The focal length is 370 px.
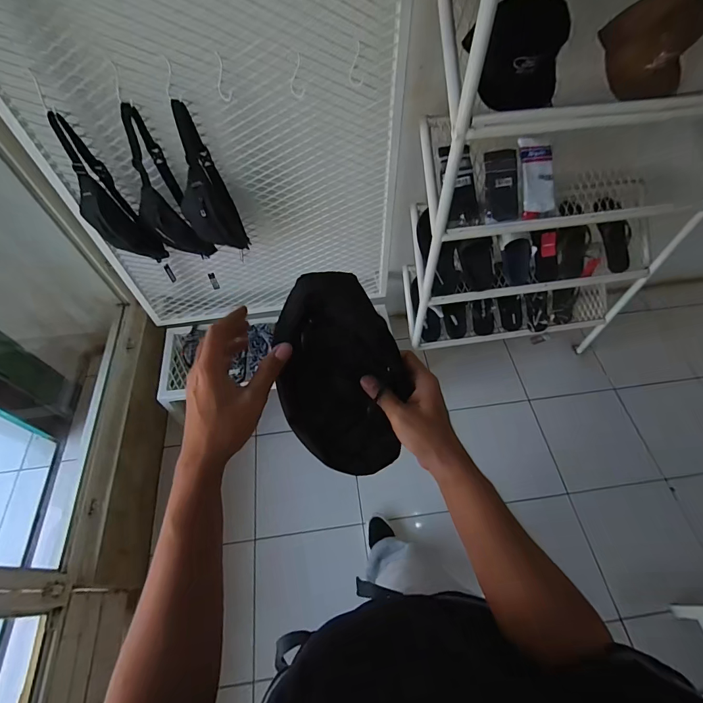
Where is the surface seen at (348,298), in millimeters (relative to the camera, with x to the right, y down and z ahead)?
(-3, -56, 401)

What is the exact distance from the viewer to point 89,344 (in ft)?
5.226

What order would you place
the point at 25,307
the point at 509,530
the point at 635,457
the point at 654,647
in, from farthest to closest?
the point at 635,457 > the point at 25,307 > the point at 654,647 > the point at 509,530

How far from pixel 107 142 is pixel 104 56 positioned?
0.713 ft

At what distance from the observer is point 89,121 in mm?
923

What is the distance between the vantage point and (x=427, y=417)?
1.279 feet

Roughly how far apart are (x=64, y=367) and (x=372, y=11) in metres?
1.637

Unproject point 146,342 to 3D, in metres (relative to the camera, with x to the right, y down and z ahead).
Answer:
(-0.820, -0.036, 1.511)

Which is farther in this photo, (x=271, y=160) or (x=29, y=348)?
(x=29, y=348)

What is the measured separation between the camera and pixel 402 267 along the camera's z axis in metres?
1.494

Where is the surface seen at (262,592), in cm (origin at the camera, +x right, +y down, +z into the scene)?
(-30.7, 83.6, 129.5)

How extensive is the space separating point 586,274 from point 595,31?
76.0 cm

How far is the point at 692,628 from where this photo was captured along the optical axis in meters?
1.125

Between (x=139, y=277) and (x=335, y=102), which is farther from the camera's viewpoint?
(x=139, y=277)

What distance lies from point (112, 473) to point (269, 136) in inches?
45.36

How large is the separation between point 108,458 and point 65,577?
1.134 ft

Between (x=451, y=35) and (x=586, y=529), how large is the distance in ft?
5.210

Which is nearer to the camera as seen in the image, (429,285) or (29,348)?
(429,285)

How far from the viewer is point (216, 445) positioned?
340 millimetres

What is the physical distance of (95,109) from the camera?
906 millimetres

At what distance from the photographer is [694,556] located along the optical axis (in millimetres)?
1403

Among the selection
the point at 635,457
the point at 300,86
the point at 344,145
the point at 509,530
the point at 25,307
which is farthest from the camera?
the point at 635,457

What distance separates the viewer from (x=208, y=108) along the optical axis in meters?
0.920
